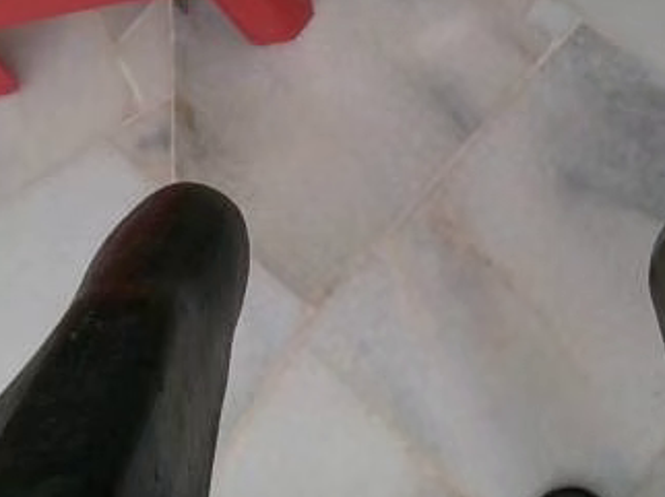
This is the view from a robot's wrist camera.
From where the camera sits, does point [157, 378] lie nearer than point [143, 236]? (yes/no)
Answer:
yes
What is the distance between the camera and point [368, 285] (m)?
Answer:
0.688
From where the camera stands, is point [137, 54] or point [496, 440] closer?
Answer:
point [496, 440]
Point [496, 440] from point [564, 244], distance (m)?
Answer:
0.162
Estimate how far point [137, 54] lies from point [143, 236] in the physical scene. [m]
Answer:
0.733
